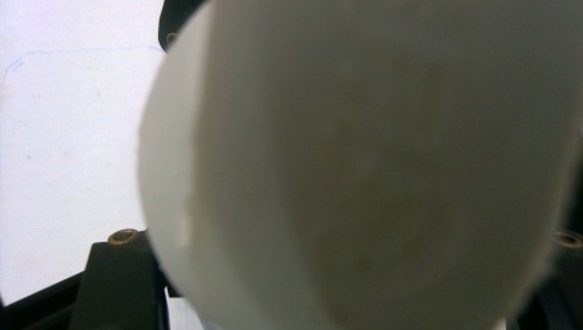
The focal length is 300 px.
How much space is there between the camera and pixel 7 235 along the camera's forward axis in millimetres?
285

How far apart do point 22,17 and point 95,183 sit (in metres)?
0.182

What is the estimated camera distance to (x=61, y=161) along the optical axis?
28.7 centimetres

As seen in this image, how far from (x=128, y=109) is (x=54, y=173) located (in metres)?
0.095

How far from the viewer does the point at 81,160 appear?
28.7cm

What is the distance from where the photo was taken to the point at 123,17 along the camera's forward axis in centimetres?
29.3

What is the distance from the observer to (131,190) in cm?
28.5

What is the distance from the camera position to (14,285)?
283 mm

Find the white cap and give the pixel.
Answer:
(358, 165)

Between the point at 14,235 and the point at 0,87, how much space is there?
146mm

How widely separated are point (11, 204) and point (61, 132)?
0.083 metres

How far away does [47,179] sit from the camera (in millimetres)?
287

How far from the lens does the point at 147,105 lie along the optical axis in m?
0.286

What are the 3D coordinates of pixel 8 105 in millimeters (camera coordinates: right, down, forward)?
(-277, -59, 291)

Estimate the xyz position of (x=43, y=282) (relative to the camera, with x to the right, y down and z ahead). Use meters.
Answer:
(-0.237, 0.112, 0.283)
